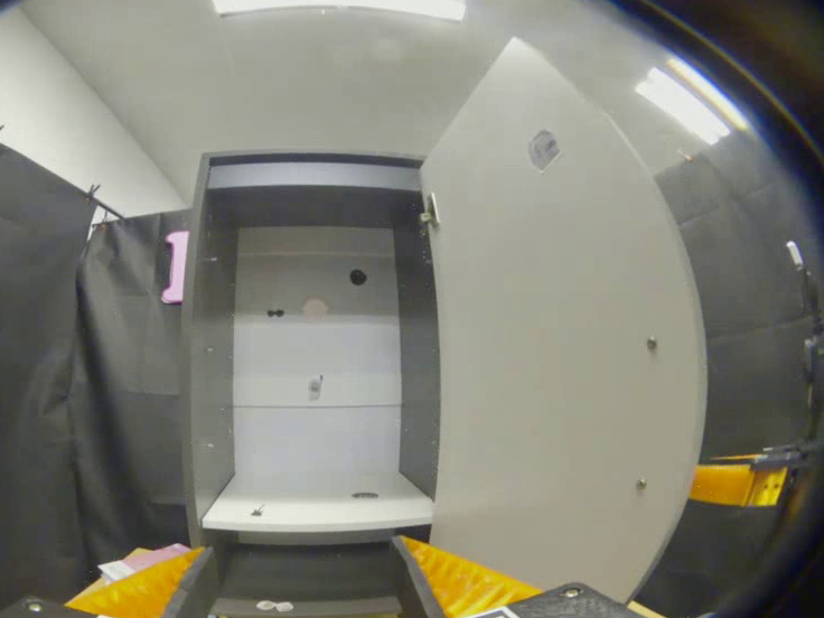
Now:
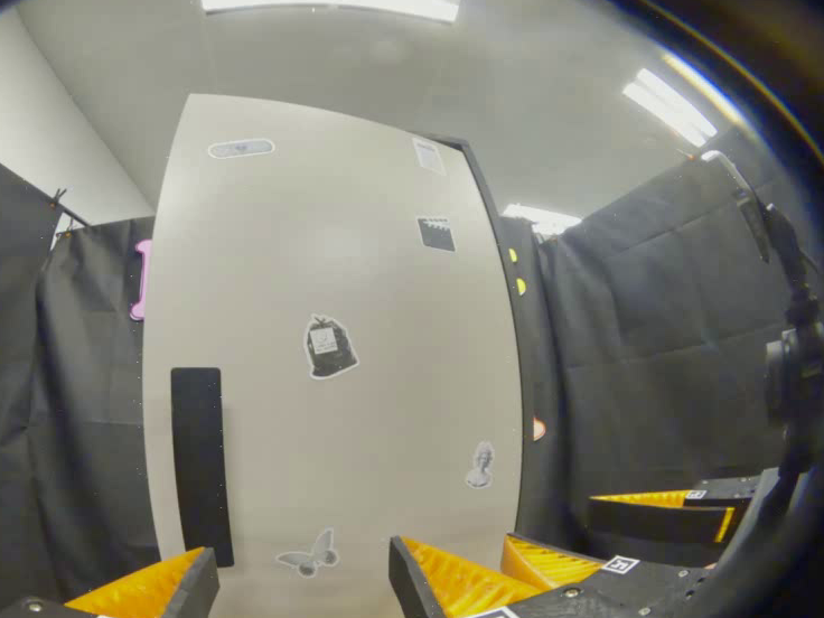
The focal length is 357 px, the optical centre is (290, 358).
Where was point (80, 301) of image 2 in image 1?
[115, 286]
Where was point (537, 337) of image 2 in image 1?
hidden
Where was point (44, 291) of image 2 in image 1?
[83, 277]
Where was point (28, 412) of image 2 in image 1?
[69, 384]
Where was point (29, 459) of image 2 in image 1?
[68, 425]
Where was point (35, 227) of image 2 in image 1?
[72, 220]
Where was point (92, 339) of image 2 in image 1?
[128, 321]
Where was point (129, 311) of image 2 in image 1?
[160, 295]
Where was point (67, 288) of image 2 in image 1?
[104, 274]
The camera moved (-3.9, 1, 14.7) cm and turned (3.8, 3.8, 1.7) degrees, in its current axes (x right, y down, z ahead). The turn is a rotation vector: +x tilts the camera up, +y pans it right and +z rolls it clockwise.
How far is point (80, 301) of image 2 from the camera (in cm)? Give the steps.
Same point in image 1: (115, 286)
Lens distortion: too large to triangulate
Depth by eye ≈ 103.3 cm
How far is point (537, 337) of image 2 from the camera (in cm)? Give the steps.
Same point in image 1: hidden, so can't triangulate
Depth by eye ≈ 101.0 cm
